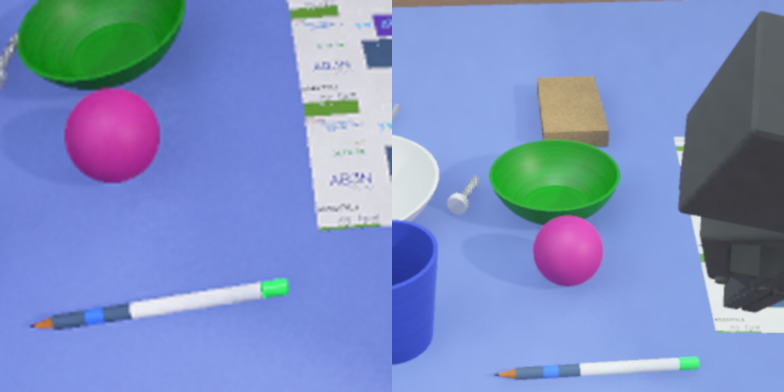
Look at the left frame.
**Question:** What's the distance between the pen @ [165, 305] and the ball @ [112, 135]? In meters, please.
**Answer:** The distance is about 0.098 m.

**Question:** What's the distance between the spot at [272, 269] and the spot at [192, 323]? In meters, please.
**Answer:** The distance is about 0.053 m.

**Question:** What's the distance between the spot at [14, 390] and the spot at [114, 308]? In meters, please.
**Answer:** The distance is about 0.073 m.

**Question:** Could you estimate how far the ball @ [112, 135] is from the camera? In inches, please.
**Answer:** The ball @ [112, 135] sits about 14.1 in away.

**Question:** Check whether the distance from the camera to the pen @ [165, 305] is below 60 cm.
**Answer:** Yep

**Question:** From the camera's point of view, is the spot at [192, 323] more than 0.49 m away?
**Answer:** Nope

